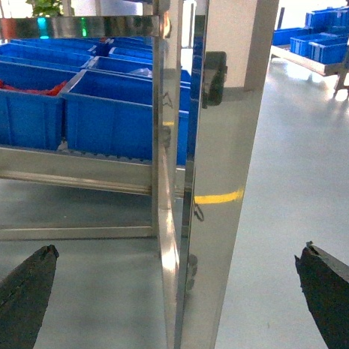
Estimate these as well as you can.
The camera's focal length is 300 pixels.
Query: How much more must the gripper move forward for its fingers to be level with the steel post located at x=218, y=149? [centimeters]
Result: 10.8 cm.
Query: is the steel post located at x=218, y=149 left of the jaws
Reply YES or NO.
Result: NO.
